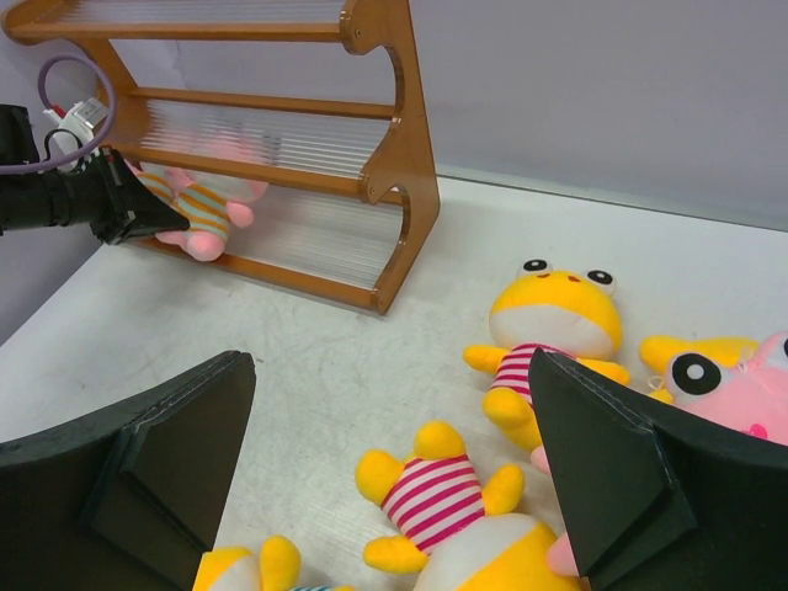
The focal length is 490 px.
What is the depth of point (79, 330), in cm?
66.0
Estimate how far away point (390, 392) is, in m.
0.509
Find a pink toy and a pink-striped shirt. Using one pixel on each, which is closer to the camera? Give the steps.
Pink toy: pixel (743, 397), depth ≈ 29.4 cm
Pink-striped shirt: pixel (434, 501), depth ≈ 36.9 cm
Depths: 29.4 < 36.9
Answer: pink toy
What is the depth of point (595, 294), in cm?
43.8
